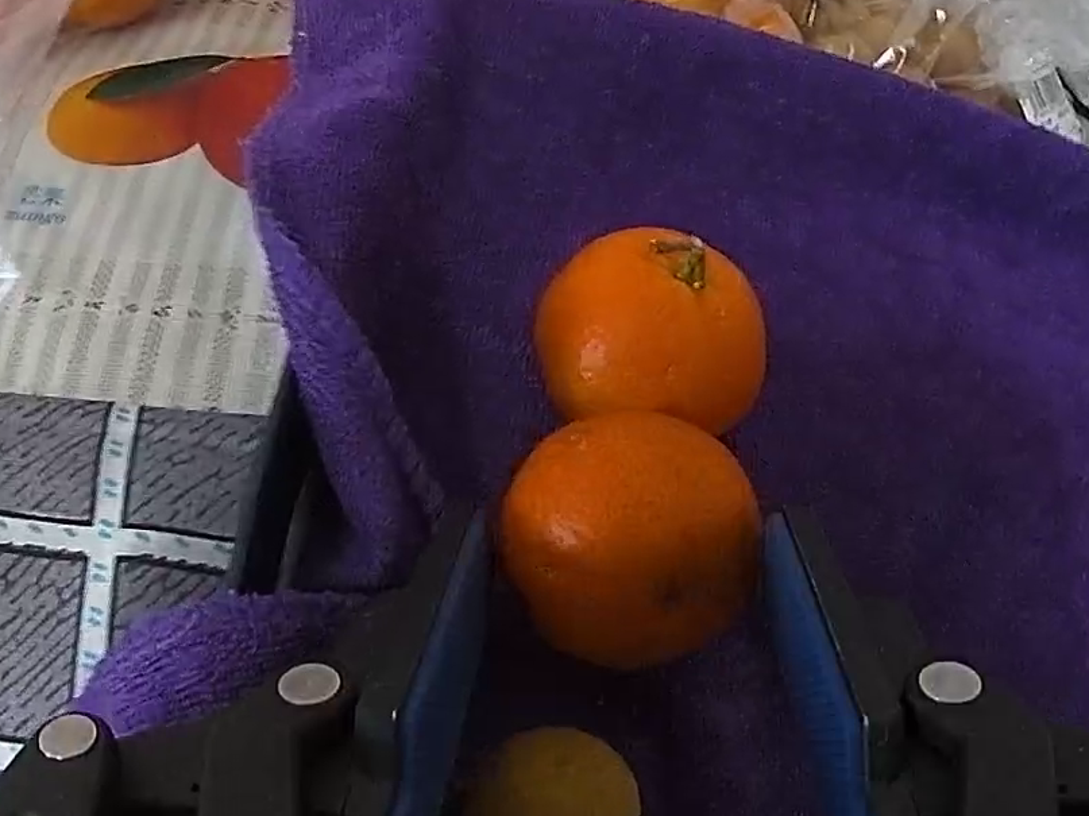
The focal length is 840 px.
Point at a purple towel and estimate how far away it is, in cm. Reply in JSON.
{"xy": [1027, 355], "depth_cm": 20.4}
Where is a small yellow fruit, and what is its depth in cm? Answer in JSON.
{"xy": [555, 799], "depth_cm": 9.8}
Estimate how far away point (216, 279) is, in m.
0.16
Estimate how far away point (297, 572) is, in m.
0.10
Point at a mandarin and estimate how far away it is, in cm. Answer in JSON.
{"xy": [629, 519], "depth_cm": 10.9}
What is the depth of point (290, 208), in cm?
12.4
